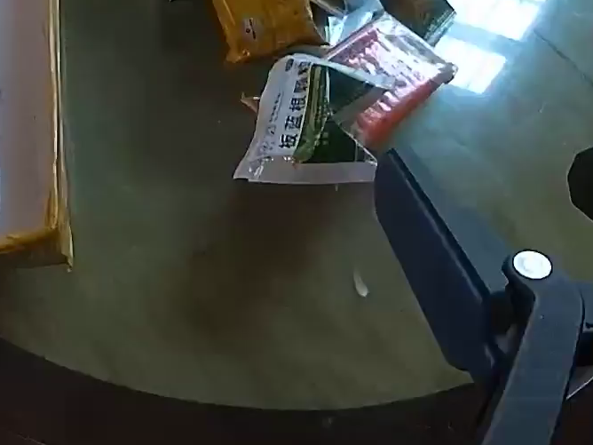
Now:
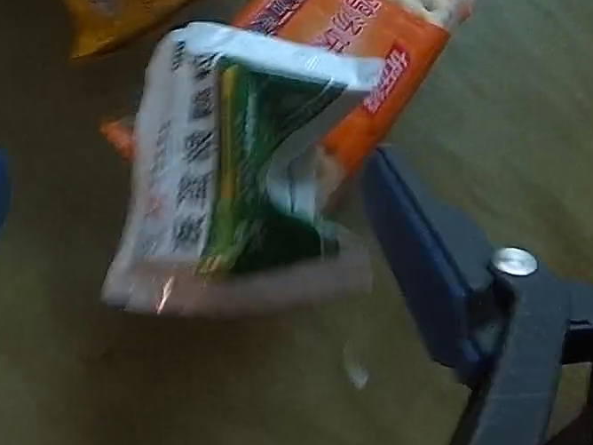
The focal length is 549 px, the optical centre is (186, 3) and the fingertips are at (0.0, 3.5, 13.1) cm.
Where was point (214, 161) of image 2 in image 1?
[305, 110]
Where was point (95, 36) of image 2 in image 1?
[240, 52]
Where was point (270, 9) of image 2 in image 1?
[338, 54]
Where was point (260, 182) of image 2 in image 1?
[329, 116]
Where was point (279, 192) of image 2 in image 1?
[338, 124]
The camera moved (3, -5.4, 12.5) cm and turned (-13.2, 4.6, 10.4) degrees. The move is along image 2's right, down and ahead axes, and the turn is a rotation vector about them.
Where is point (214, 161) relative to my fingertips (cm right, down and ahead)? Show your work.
In image 1: (305, 110)
Lens distortion: small
Corrected for the turn = (305, 110) rotated by (13.2, -4.6, -10.4) degrees = (264, -36)
Shift in y = -36 − 161 = -197 px
Pixels from centre = -36 − 3 = -39 px
Depth = (focal length × move down − pixels from centre × move ahead) ÷ shift = (549 × (-5.4) − (-39) × 12.5) ÷ (-197) = (-2964.6 − (-487.5)) ÷ (-197) = -2477.1 ÷ (-197) = 12.6 cm
Right of the camera = (x − centre x) × depth ÷ focal length = (214 − 186) × 12.6 ÷ 549 = 0.6 cm
Down from the camera = (y − centre y) × depth ÷ focal length = (161 − 3) × 12.6 ÷ 549 = 3.6 cm
Offset = (right, down, depth) − fingertips = (0.6, 3.6, 12.6) − (0.0, 3.5, 13.1) = (0.6, 0.1, -0.5) cm
If I closed now, would that point be between the fingertips? yes
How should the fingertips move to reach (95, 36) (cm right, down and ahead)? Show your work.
In image 1: (240, 52)
Lens distortion: small
Corrected for the turn = (240, 52) rotated by (13.2, -4.6, -10.4) degrees = (192, -81)
Shift in y = -81 − 36 = -117 px
Pixels from centre = -81 − 3 = -84 px
Depth = (focal length × move down − pixels from centre × move ahead) ÷ shift = (549 × (-5.4) − (-84) × 12.5) ÷ (-117) = (-2964.6 − (-1050)) ÷ (-117) = -1914.6 ÷ (-117) = 16.4 cm
Right of the camera = (x − centre x) × depth ÷ focal length = (95 − 186) × 16.4 ÷ 549 = -2.7 cm
Down from the camera = (y − centre y) × depth ÷ focal length = (36 − 3) × 16.4 ÷ 549 = 1.0 cm
Offset = (right, down, depth) − fingertips = (-2.7, 1.0, 16.4) − (0.0, 3.5, 13.1) = (-2.7, -2.5, 3.3) cm
If I closed now, would that point be between the fingertips? no
